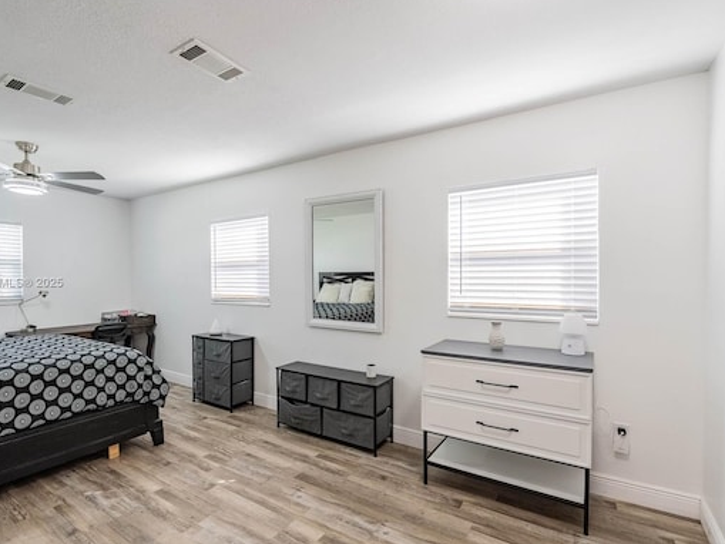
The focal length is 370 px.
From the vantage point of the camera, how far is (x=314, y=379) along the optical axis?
10.7 feet

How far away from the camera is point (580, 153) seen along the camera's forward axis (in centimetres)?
262

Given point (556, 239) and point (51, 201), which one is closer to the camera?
point (556, 239)

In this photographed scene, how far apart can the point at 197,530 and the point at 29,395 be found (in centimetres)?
152

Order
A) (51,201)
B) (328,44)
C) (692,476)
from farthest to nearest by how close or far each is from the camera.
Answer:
(51,201) > (692,476) > (328,44)

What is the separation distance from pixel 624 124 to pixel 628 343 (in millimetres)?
1378

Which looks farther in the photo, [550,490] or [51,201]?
[51,201]

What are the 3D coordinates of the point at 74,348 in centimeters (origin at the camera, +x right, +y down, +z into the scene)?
(-244, 64, 298)

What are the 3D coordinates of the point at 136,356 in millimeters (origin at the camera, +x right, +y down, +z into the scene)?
(-1941, 723, 3042)

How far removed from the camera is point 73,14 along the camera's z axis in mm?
1627

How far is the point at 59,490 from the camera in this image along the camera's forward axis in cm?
233

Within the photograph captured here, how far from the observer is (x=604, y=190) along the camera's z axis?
255 centimetres

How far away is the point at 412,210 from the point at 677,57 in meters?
1.75

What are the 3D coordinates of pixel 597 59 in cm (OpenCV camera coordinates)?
(127, -116, 218)

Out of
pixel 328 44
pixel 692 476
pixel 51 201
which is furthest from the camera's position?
pixel 51 201

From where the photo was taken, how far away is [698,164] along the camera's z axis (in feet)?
7.68

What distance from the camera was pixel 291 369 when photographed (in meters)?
3.43

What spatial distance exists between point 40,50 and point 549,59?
269 cm

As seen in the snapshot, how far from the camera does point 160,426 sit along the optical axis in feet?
10.1

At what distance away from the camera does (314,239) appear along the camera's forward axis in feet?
12.3

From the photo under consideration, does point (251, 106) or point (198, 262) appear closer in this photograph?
point (251, 106)

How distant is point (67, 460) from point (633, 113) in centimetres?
447

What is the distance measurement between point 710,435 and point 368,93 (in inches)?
111
